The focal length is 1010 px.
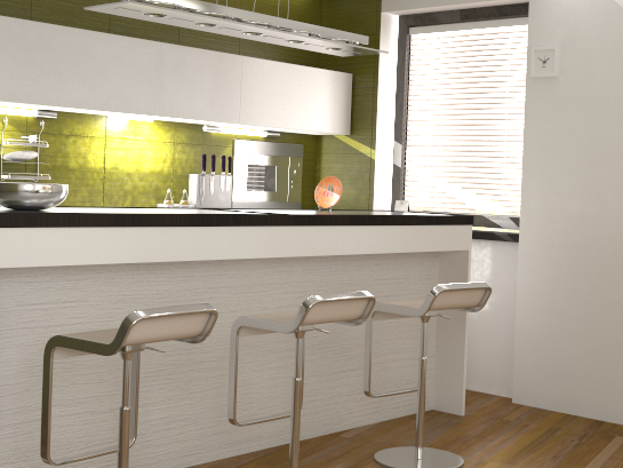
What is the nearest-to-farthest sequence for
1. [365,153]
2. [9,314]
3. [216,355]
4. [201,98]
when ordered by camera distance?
[9,314] → [216,355] → [201,98] → [365,153]

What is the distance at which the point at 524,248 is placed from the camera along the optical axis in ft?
19.9

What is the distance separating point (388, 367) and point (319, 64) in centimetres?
268

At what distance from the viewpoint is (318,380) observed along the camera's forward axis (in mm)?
5154

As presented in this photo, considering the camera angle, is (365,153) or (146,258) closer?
(146,258)

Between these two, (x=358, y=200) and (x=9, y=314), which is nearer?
(x=9, y=314)

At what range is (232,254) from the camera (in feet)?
14.4

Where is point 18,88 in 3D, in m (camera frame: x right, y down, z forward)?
(-1.50, -0.75, 5.25)

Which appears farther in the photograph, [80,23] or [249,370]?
[80,23]

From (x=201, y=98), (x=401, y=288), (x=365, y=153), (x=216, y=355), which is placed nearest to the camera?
(x=216, y=355)

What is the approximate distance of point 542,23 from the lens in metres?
5.97

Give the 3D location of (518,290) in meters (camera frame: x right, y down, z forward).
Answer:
(1.25, 0.34, 6.10)

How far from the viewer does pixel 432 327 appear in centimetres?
584

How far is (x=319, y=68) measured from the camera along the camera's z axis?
24.1ft

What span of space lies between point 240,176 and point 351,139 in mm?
871

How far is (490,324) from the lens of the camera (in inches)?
251

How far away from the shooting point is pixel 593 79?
5741mm

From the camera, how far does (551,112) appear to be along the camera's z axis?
234 inches

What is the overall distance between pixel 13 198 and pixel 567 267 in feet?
10.8

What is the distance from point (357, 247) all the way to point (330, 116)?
218 centimetres

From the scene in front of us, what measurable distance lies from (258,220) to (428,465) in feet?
4.49

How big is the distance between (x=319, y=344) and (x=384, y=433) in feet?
1.97

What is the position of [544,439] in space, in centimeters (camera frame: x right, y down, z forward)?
(121, 107, 525)
